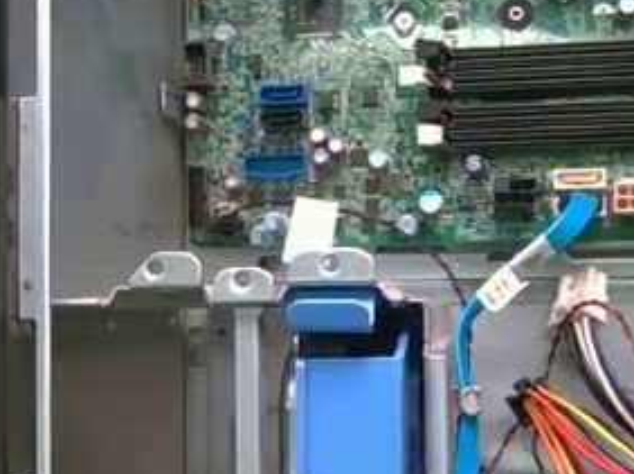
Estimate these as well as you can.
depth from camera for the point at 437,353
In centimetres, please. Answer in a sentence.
The camera is 18.7 cm from the point at 437,353.
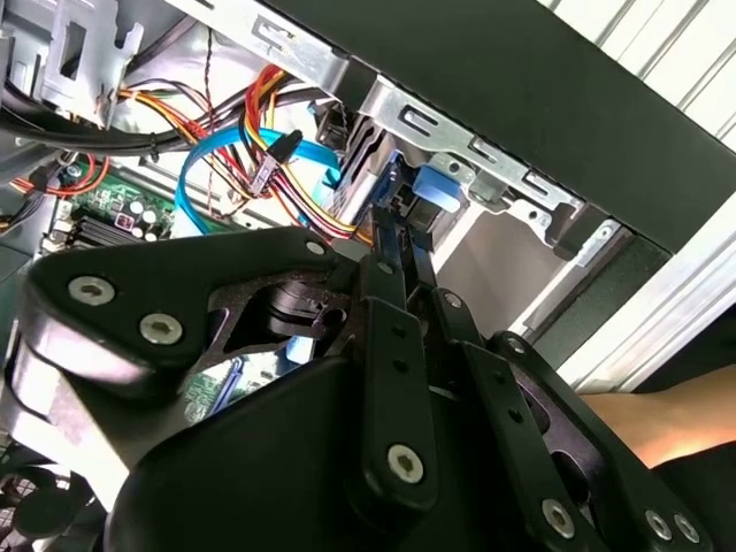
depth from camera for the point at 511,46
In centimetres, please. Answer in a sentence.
The camera is 12.5 cm from the point at 511,46.
